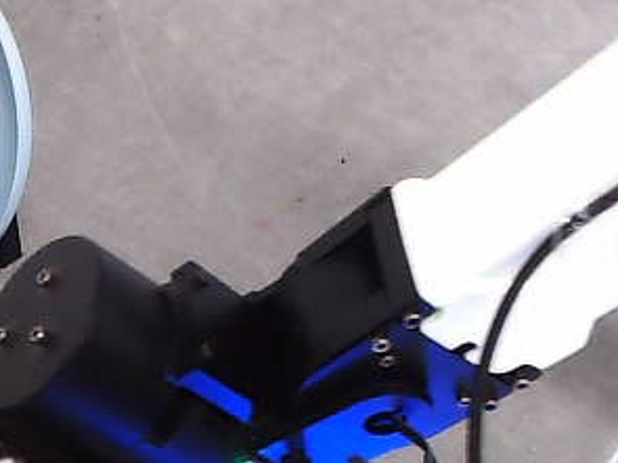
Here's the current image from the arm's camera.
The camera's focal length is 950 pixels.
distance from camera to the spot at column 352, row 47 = 804 mm
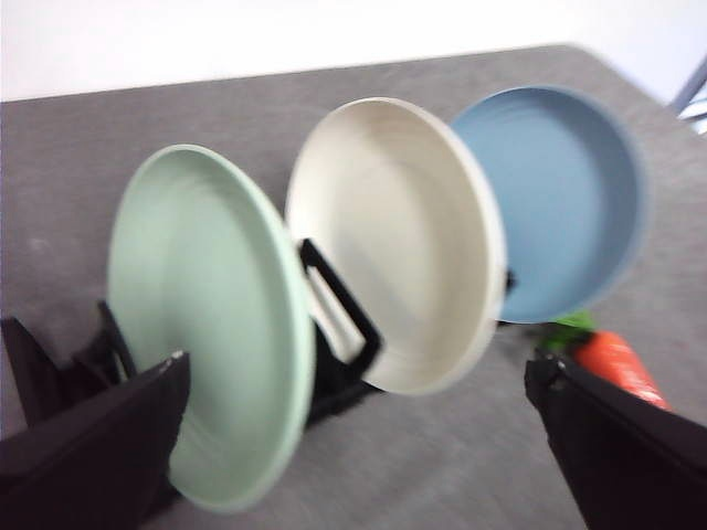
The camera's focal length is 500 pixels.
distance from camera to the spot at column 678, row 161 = 777 mm
